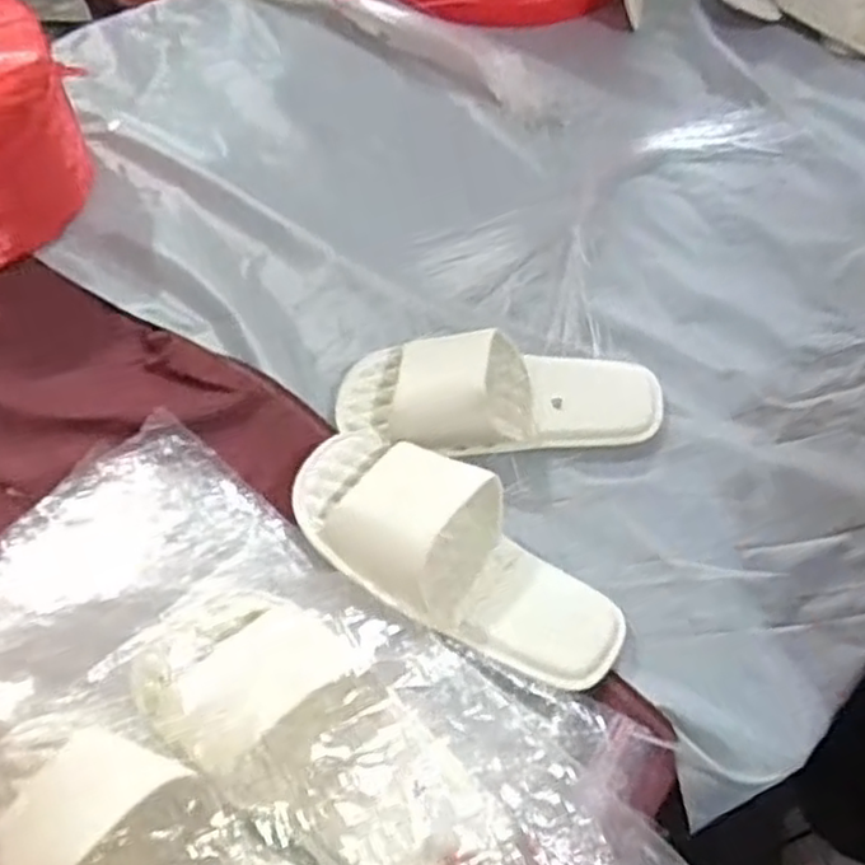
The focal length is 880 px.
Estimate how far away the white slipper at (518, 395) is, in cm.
63.0
